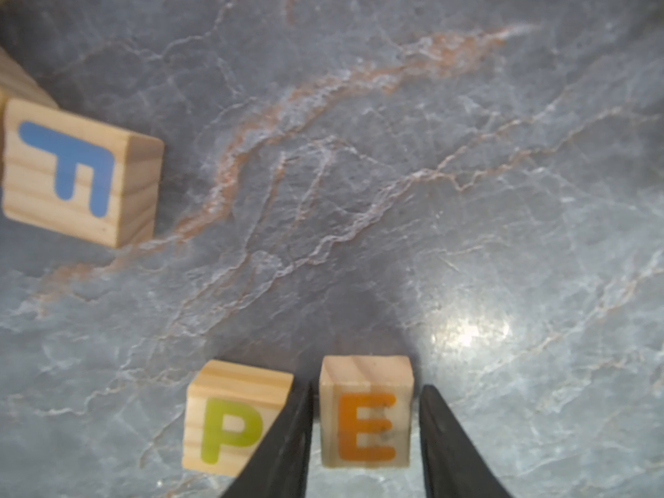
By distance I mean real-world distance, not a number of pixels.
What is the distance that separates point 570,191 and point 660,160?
29mm

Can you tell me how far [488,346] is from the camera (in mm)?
95

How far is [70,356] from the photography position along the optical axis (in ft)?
0.352

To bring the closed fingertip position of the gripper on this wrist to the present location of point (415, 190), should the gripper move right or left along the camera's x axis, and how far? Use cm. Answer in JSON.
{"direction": "right", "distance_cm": 1.8}

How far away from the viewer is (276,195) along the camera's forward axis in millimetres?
90

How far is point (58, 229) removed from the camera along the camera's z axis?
0.270ft

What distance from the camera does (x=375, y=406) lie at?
8.7 cm

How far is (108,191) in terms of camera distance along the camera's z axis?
0.258 ft

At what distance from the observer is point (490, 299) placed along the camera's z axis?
0.299ft

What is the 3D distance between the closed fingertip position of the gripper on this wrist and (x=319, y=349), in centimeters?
2.1

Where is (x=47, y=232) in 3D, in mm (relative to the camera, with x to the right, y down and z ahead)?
(-91, -5, 98)

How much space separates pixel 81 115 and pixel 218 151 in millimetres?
41

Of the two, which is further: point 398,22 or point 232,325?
point 232,325

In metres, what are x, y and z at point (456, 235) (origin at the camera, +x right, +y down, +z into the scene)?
(0.041, -0.004, 0.088)

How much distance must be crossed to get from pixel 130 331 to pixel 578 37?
0.166m

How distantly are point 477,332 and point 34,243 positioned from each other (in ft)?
0.491

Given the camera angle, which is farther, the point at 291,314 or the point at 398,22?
the point at 291,314

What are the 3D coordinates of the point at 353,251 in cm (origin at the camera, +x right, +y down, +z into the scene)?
(0.7, 0.1, 9.2)

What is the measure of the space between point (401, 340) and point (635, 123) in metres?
0.097

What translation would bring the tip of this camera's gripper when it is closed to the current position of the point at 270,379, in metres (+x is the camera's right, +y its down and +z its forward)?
(-0.029, -0.008, 0.002)

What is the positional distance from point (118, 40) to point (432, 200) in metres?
0.101

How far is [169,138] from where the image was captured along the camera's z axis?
8.9cm

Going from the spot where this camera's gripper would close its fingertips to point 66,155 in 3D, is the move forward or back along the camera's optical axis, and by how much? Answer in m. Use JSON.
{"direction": "back", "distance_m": 0.018}

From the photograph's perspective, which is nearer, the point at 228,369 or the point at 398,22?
the point at 398,22

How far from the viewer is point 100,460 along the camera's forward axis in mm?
116
